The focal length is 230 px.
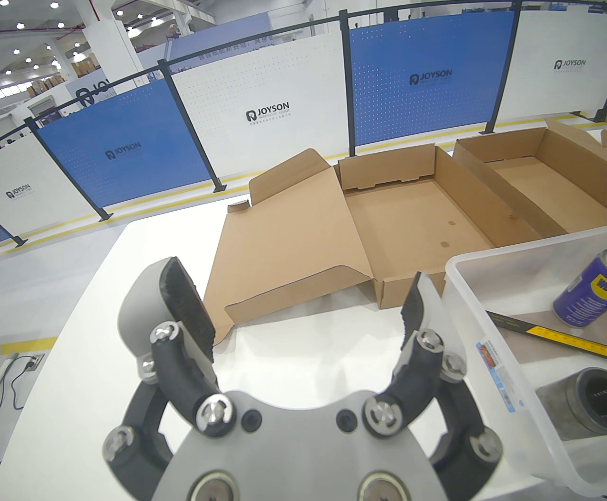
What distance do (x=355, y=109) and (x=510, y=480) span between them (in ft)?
8.200

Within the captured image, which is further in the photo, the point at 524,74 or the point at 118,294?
the point at 524,74

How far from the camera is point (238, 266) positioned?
0.404 m

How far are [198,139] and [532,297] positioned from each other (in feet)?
8.516

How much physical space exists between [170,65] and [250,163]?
1.031 m

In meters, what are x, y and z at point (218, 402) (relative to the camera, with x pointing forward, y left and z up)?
(0.063, 0.023, -0.040)

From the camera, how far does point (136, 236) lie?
568mm

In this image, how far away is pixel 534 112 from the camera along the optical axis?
7.072 feet

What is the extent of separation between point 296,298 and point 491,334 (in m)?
0.194

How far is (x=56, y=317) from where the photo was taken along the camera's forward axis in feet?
5.203

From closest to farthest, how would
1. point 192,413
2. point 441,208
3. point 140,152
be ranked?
1. point 192,413
2. point 441,208
3. point 140,152

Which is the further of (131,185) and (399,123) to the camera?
(131,185)

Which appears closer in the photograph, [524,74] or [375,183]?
[375,183]

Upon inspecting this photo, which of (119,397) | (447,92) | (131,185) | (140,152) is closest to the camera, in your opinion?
(119,397)

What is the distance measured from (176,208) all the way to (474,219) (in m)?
2.651

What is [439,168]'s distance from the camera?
0.462 metres

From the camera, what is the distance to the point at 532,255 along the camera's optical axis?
22.9cm

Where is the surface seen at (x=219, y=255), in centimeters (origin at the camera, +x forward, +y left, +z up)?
(44.7, 15.8, 0.9)

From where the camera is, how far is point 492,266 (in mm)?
236

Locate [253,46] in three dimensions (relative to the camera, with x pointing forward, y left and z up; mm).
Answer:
(1751, 377, 1734)

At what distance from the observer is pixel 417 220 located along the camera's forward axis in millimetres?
413

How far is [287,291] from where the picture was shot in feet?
0.906

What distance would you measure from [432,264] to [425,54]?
7.810 feet
